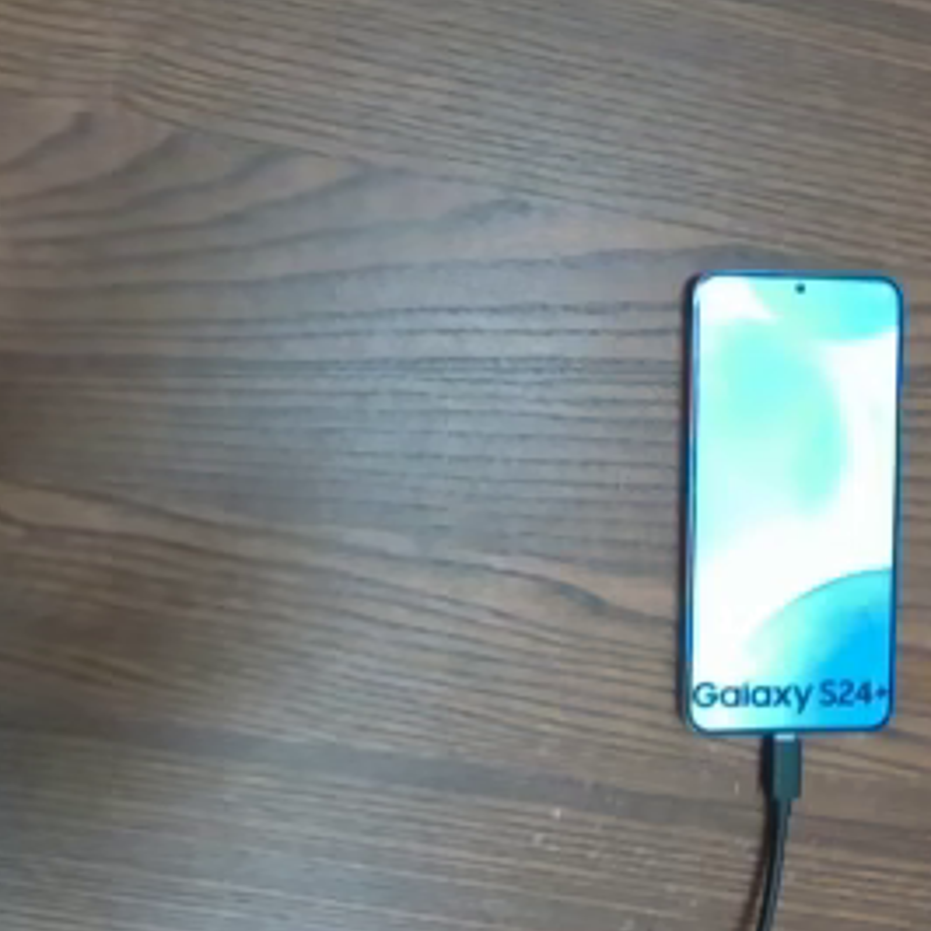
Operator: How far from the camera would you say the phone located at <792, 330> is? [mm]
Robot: About 386mm.
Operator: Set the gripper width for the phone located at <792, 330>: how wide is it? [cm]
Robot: About 7.5cm.
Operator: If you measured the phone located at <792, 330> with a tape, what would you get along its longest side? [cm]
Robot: About 15.7cm.
